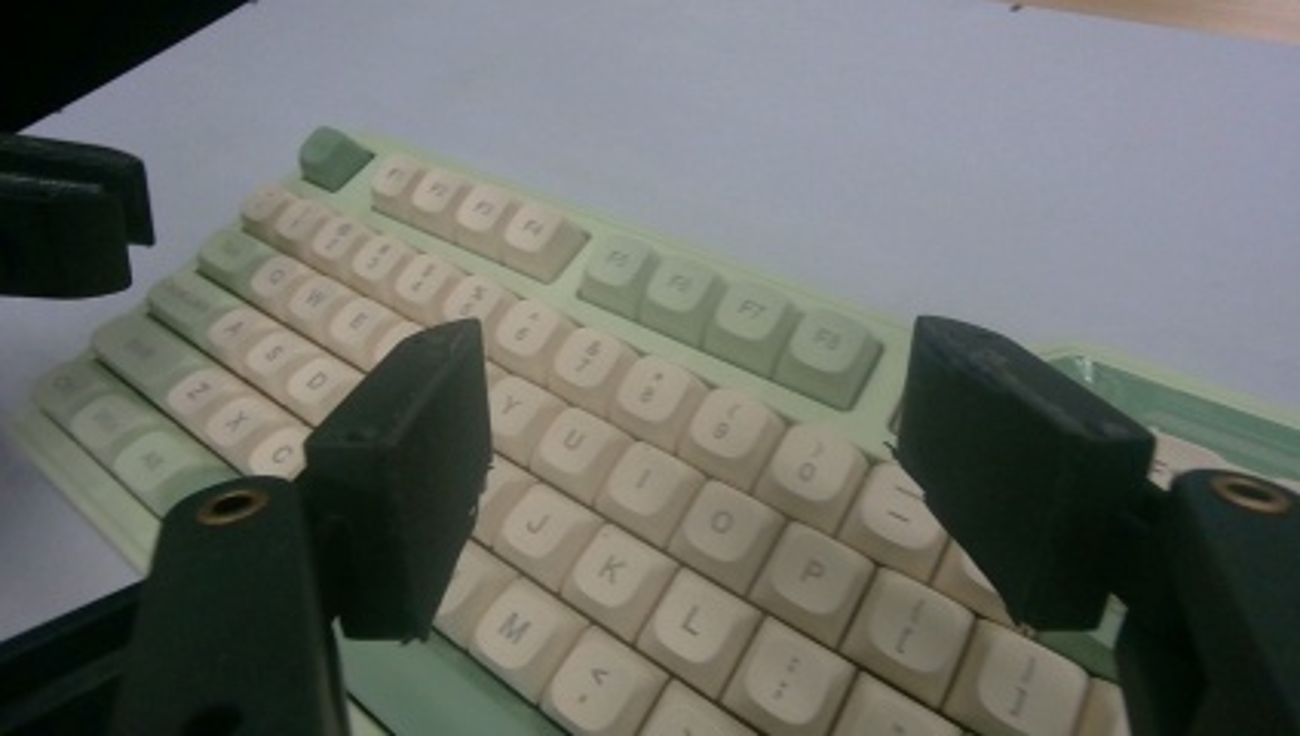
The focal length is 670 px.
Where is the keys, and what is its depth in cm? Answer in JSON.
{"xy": [645, 446], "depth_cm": 14.3}
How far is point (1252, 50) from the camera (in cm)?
24.2
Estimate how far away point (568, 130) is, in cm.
27.2
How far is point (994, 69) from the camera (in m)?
0.257
